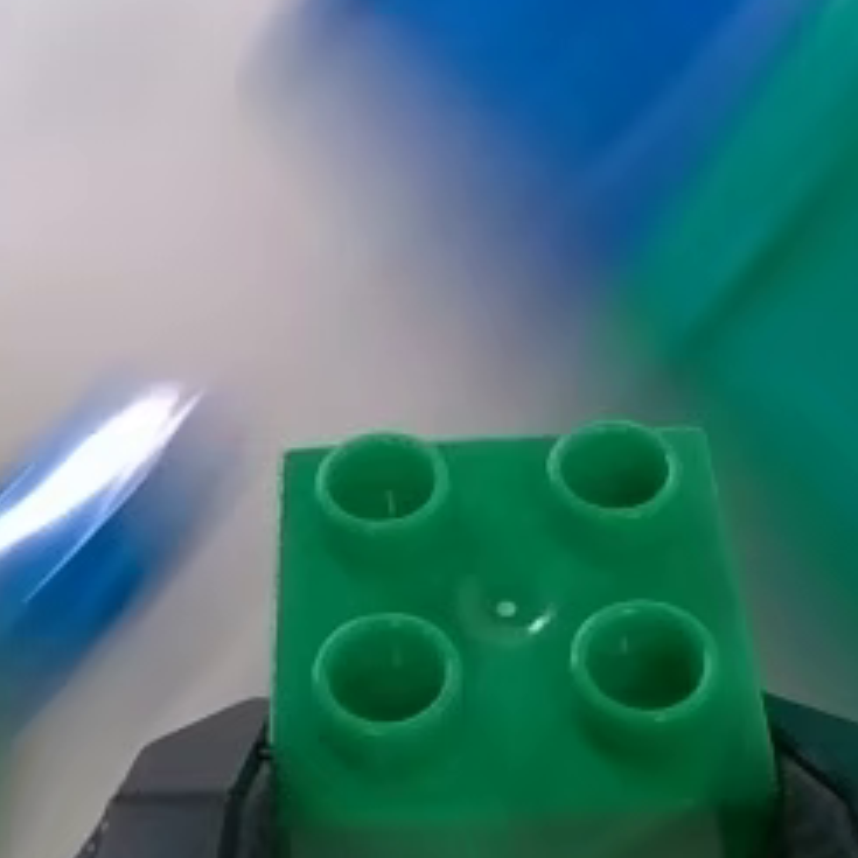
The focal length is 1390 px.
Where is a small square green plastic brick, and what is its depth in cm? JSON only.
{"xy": [520, 688], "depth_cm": 8.9}
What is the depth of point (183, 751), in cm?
8.6
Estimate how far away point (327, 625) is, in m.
0.09
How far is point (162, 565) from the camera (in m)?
0.20
